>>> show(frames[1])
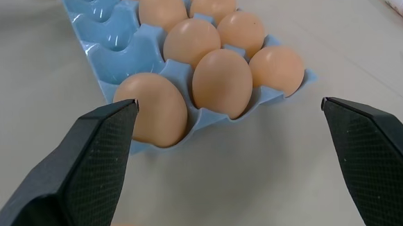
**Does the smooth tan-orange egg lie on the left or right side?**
right

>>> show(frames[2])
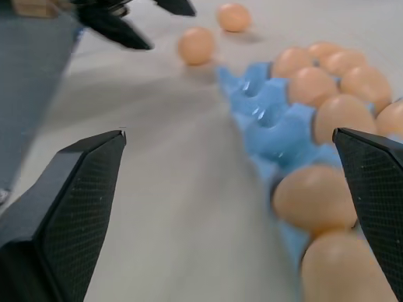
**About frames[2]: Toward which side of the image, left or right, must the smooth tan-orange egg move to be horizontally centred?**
left

